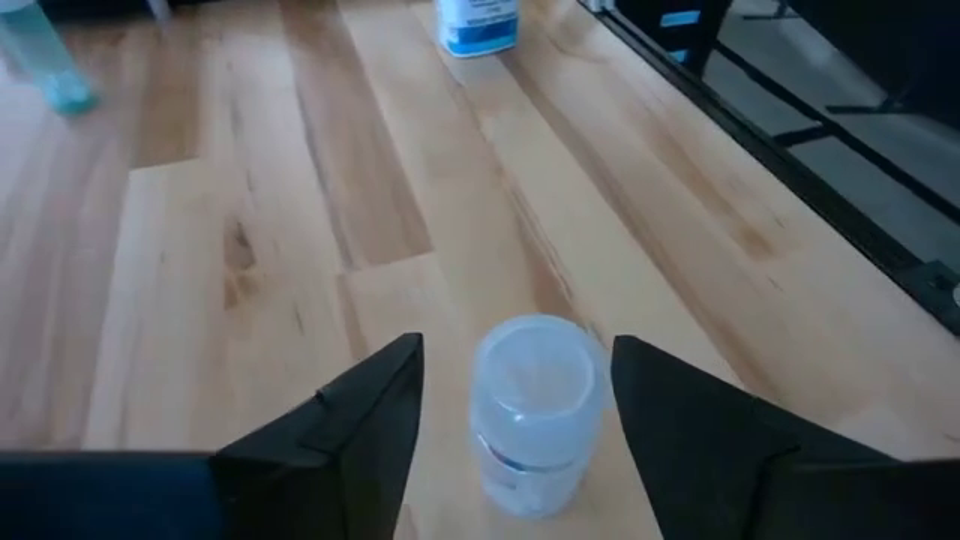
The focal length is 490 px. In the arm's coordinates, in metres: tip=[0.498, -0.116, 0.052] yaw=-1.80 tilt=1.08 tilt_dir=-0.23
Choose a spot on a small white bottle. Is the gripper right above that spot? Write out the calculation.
Small white bottle: at (477, 23)
Where the gripper would land: (527, 362)
Gap right in the image ~ -0.015 m
Gap up in the image ~ 0.267 m
Image right, in the arm's axes = (cos(yaw), sin(yaw)) = (cos(-1.80), sin(-1.80)) = (-0.227, -0.974)
Image up, in the arm's axes = (-sin(yaw), cos(yaw)) = (0.974, -0.227)
Move = gap right * image right + gap up * image up = -0.015 * (-0.227, -0.974) + 0.267 * (0.974, -0.227) = (0.263, -0.046) m
New position = tip + move = (0.498, -0.116) + (0.263, -0.046) = (0.761, -0.162) m
Distance to move = sqrt(0.263**2 + (-0.046)**2) = 0.267 m
Lined up (within 0.02 m)? 0.267 >= 0.02, so no
